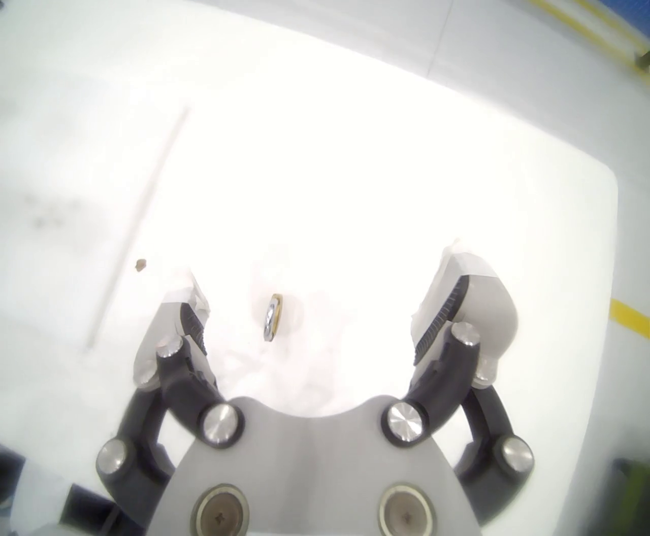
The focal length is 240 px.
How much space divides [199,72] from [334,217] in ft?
0.831

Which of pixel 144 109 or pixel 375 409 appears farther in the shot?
pixel 144 109

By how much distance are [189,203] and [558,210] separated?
1.548 feet

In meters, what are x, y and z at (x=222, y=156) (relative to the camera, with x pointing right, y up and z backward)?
(-0.120, 0.121, -0.282)

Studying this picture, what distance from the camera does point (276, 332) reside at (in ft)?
0.861

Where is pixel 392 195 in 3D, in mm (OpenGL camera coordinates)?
(82, 78, -296)

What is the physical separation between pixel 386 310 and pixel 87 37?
53.0 cm

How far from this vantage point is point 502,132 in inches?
12.73

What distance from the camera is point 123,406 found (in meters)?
0.235

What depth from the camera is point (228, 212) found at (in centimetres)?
27.4

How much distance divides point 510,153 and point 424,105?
0.438ft

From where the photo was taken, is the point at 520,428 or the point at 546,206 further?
the point at 546,206

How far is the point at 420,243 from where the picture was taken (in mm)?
292

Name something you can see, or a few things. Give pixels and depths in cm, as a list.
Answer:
- padlock (273, 316): 25.1 cm

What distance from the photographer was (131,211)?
0.857ft

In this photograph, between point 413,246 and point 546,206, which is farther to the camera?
point 546,206

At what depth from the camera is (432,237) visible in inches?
11.58

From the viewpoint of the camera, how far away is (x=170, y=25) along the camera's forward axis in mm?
298
